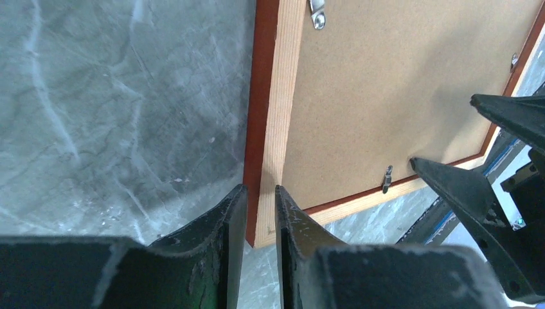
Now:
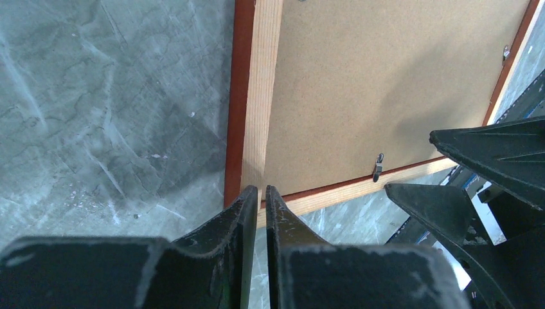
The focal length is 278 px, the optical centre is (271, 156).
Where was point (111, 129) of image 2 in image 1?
[138, 158]
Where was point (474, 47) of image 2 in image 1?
[484, 58]
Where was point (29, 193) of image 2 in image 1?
[64, 221]
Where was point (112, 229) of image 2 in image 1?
hidden
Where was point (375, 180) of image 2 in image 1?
[384, 192]
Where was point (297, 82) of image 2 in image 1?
[313, 105]
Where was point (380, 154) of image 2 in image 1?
[389, 166]
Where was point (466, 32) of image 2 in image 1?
[477, 44]
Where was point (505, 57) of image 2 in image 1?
[513, 65]
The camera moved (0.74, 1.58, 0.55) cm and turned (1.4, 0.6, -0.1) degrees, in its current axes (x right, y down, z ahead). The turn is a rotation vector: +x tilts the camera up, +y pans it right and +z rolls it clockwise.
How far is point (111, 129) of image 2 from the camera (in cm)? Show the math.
Same point in image 1: (138, 158)
Lens distortion: small
With the camera's turn undone = (138, 158) rotated by (-1.4, -0.6, 0.1) degrees = (134, 165)
Disparity in y = 165 - 129 = 36 px
Pixels from centre = 165 - 156 = 9 px
Depth = (focal length * move down - pixels from centre * move ahead) / disparity = (278 * 1.58 - 9 * 0.55) / 36 = (439.24 - 4.95) / 36 = 434.29 / 36 = 12.1 cm
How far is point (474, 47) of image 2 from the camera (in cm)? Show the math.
Same point in image 1: (484, 58)
Lens distortion: small
With the camera's turn undone = (484, 58) rotated by (-1.4, -0.6, 0.1) degrees = (478, 67)
Disparity in y = 67 - 47 = 20 px
Pixels from centre = 67 - 156 = -89 px
Depth = (focal length * move down - pixels from centre * move ahead) / disparity = (278 * 1.58 - (-89) * 0.55) / 20 = (439.24 - (-48.95)) / 20 = 488.19 / 20 = 24.4 cm
